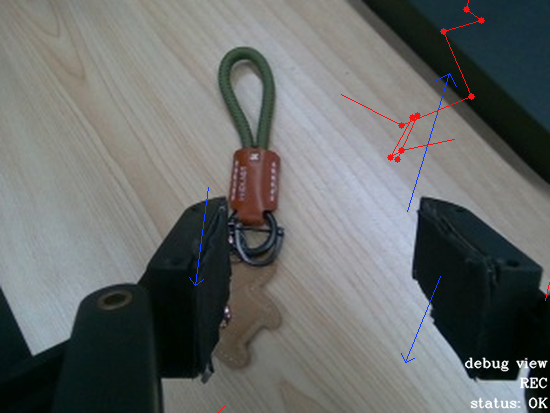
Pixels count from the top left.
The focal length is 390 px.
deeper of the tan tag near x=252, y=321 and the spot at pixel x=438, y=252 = the tan tag near x=252, y=321
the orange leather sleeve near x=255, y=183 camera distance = 202 millimeters
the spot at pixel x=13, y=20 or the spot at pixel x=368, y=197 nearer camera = the spot at pixel x=368, y=197
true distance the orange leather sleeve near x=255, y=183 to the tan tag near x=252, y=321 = 68 millimeters
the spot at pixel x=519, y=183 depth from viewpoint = 196 millimeters
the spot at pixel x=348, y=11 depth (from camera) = 234 millimeters
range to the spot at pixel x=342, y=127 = 216 millimeters
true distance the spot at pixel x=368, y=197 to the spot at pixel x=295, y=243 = 45 millimeters
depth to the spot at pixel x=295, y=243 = 204 millimeters
